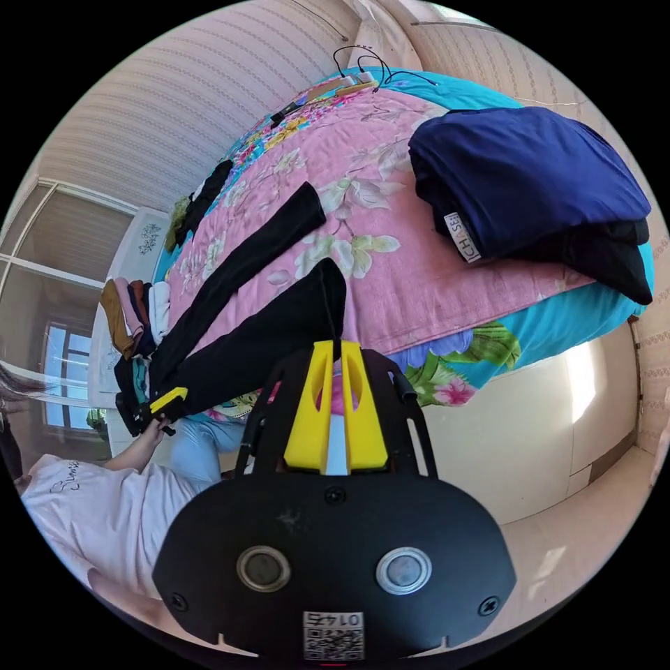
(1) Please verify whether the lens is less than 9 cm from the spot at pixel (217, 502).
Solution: Yep
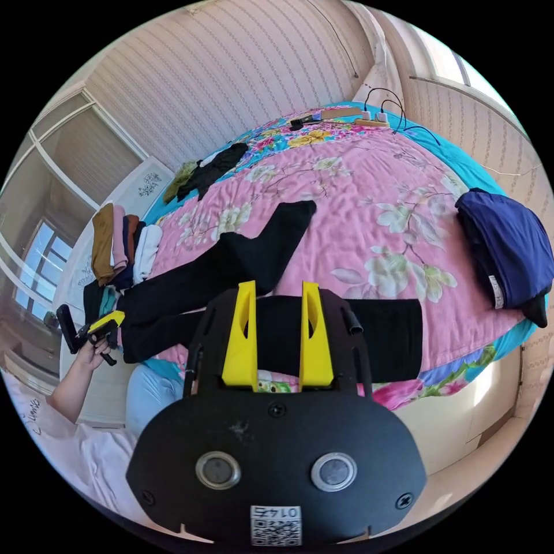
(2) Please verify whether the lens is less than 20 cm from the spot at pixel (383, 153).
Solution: Nope
